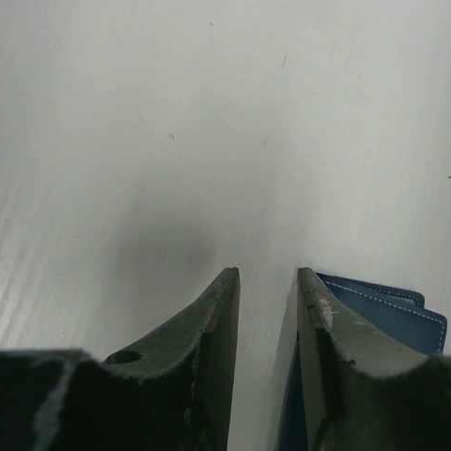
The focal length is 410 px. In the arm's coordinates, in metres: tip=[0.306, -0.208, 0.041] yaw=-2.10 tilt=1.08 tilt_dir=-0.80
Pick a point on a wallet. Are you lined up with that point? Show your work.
Wallet: pixel (396, 315)
Where the gripper would land if lowered vertically: (236, 278)
Offset right in the image ≈ 0.086 m
Offset up in the image ≈ -0.019 m
Image right, in the arm's axes = (cos(yaw), sin(yaw)) = (cos(-2.10), sin(-2.10)) = (-0.505, -0.863)
Image up, in the arm's axes = (-sin(yaw), cos(yaw)) = (0.863, -0.505)
Move = offset right × image right + offset up × image up = 0.086 × (-0.505, -0.863) + (-0.019) × (0.863, -0.505) = (-0.060, -0.065) m
Target = tip + move = (0.306, -0.208) + (-0.060, -0.065) = (0.246, -0.273) m
Distance to move = √((-0.060)² + (-0.065)²) = 0.088 m
Lined up (within 0.02 m)? 0.088 ≥ 0.02, so no
